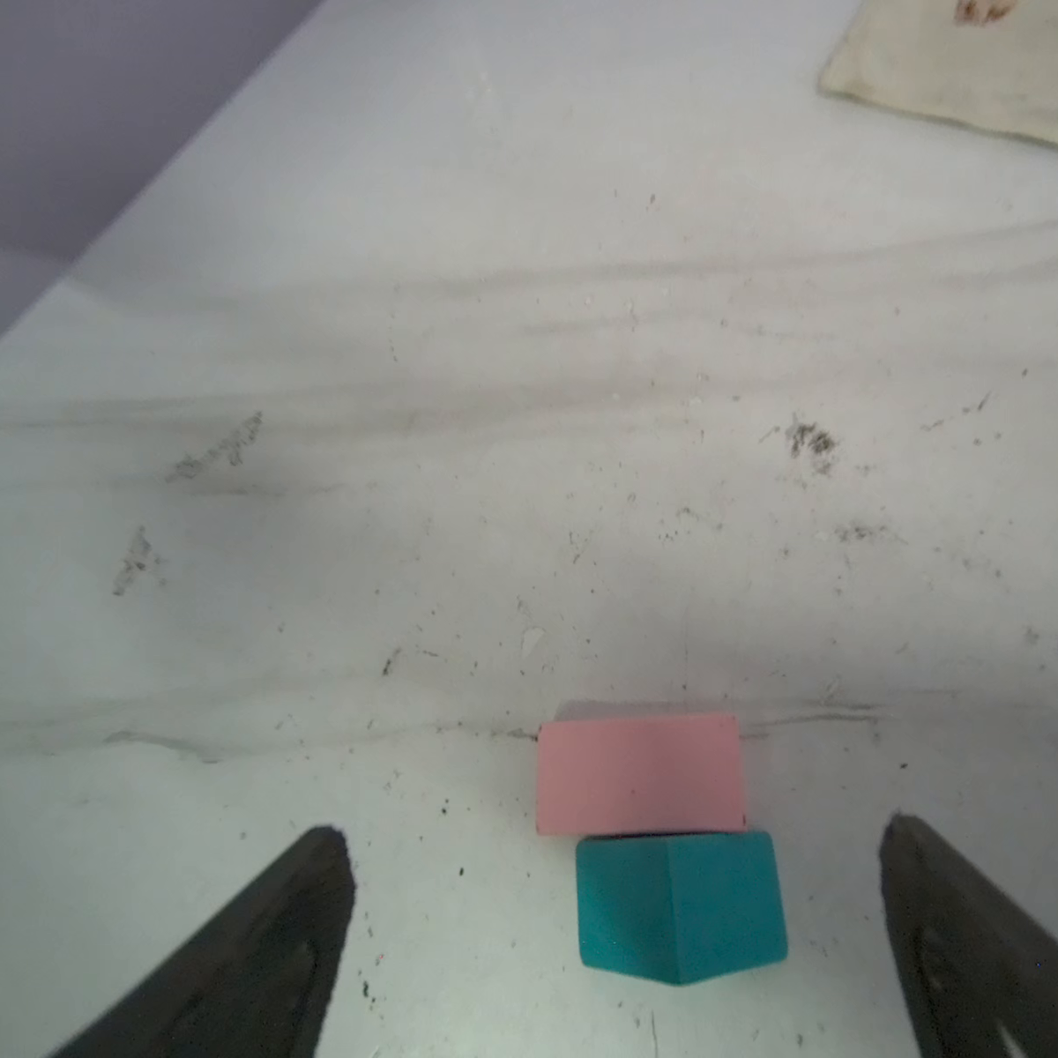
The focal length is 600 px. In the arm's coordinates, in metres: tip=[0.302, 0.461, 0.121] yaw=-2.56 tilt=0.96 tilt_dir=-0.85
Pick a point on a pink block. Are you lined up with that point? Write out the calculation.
Pink block: pixel (639, 773)
Going straight down, the gripper lands at: (653, 846)
Gap right in the picture ≈ -0.005 m
Gap up in the picture ≈ 0.018 m
Picture right, in the arm's axes = (cos(yaw), sin(yaw)) = (cos(-2.56), sin(-2.56)) = (-0.836, -0.549)
Picture up, in the arm's axes = (-sin(yaw), cos(yaw)) = (0.549, -0.836)
Move = gap right · picture right + gap up · picture up = -0.005 · (-0.836, -0.549) + 0.018 · (0.549, -0.836) = (0.014, -0.012) m
Goal = tip + move = (0.302, 0.461) + (0.014, -0.012) = (0.316, 0.449) m
Length of the move = √(0.014² + (-0.012)²) = 0.018 m
Lined up (within 0.02 m)? 0.018 < 0.02, so yes
